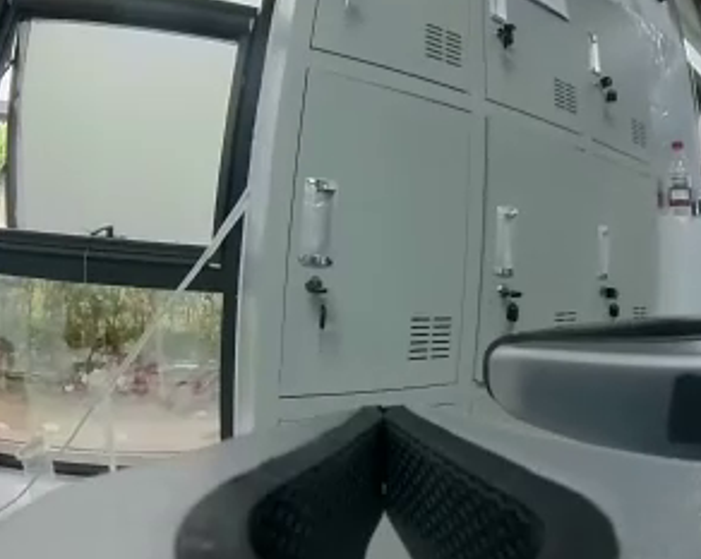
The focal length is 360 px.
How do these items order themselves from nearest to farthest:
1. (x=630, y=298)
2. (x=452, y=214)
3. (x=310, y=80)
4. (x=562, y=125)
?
(x=310, y=80) < (x=452, y=214) < (x=562, y=125) < (x=630, y=298)

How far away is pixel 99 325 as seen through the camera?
3.681 ft

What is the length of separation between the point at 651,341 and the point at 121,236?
131.4cm

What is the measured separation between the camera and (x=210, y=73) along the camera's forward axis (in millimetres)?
1082

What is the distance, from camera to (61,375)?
3.608 feet

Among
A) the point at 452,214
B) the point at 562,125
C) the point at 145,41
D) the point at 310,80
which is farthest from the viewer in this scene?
the point at 145,41

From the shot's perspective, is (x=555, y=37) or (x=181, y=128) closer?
(x=555, y=37)

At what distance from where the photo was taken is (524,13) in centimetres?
53.4

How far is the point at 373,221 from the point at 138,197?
0.975 meters

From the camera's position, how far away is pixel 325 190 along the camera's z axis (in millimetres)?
438

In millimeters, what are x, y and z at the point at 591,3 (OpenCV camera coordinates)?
(574, -649, 608)

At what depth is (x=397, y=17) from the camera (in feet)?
1.482

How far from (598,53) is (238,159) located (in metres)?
1.019

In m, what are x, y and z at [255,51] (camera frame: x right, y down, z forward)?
(-0.321, -0.735, 1.029)

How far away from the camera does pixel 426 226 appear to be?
0.489 meters

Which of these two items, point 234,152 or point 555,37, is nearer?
point 555,37

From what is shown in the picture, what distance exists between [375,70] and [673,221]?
32.86 inches

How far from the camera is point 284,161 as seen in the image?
1.376ft

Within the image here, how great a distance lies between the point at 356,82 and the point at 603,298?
62.6 cm

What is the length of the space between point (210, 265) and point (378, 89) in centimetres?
80.7

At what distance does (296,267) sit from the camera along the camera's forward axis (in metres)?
0.434

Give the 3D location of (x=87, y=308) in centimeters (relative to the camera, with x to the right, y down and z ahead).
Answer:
(-88.8, 11.6, 110.2)

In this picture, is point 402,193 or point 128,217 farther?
point 128,217
